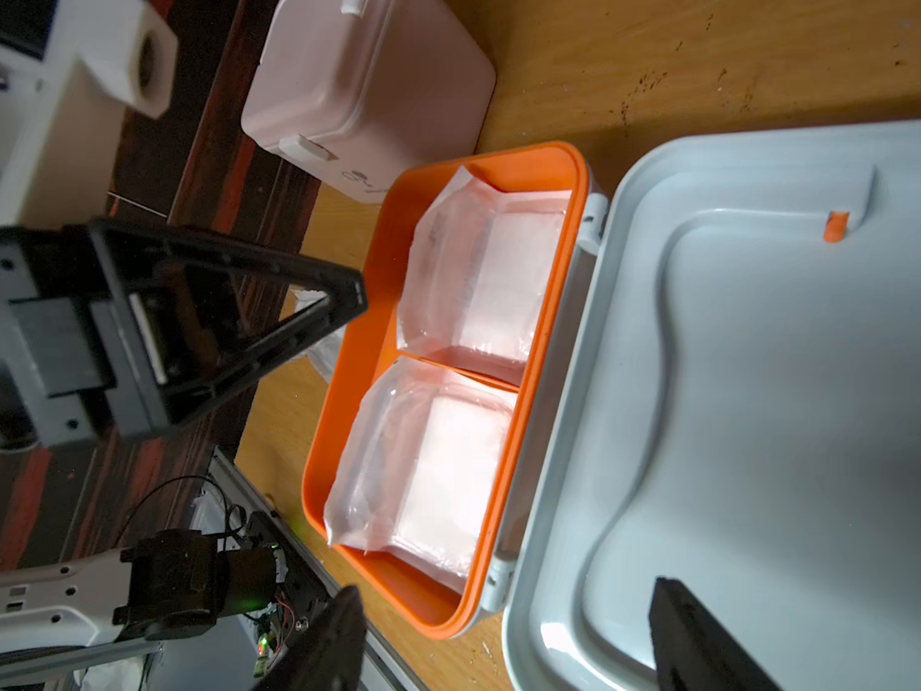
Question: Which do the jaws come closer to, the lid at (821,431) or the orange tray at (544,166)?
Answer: The lid

